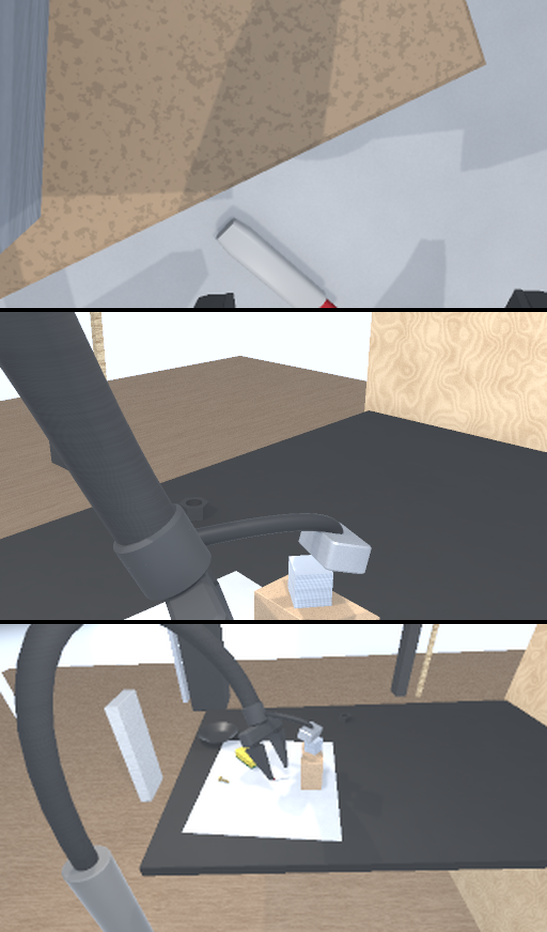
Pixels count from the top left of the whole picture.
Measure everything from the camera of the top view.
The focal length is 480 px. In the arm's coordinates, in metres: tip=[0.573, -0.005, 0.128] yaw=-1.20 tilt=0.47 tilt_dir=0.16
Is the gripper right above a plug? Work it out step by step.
Plug: pixel (276, 272)
Spot straight below the gripper: (341, 246)
Error right in the picture: about -0.022 m
Error up in the picture: about -0.004 m
Picture right, in the arm's axes = (cos(yaw), sin(yaw)) = (cos(-1.20), sin(-1.20)) = (0.362, -0.932)
Picture up, in the arm's axes = (-sin(yaw), cos(yaw)) = (0.932, 0.362)
Move = error right * picture right + error up * picture up = -0.022 * (0.362, -0.932) + (-0.004) * (0.932, 0.362) = (-0.012, 0.019) m
Target = tip + move = (0.573, -0.005) + (-0.012, 0.019) = (0.561, 0.014) m
Length of the move = sqrt((-0.012)^2 + 0.019^2) = 0.022 m
Lined up (within 0.02 m)? 0.022 >= 0.02, so no
